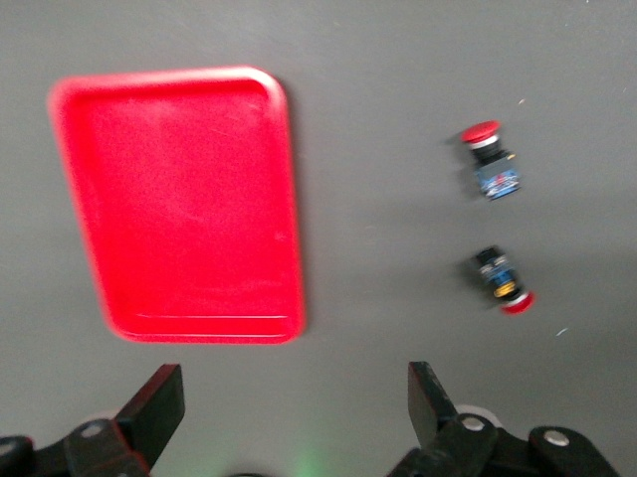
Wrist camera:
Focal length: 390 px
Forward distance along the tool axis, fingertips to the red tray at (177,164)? 30.3 centimetres
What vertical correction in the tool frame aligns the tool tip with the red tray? up: 12.9 centimetres
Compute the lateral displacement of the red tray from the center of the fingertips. left: 16.1 centimetres
